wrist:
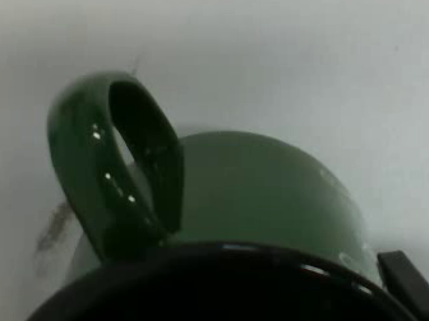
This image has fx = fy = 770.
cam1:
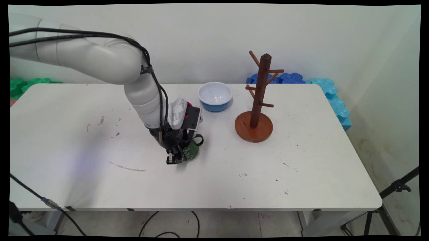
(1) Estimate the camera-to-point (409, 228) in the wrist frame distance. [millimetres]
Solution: Approx. 236 mm
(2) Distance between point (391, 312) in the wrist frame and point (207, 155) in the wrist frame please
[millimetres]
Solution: Approx. 64 mm
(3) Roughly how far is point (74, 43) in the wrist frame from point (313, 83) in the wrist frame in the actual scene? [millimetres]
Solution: Approx. 74 mm
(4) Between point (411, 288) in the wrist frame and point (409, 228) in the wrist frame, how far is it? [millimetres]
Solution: Approx. 73 mm
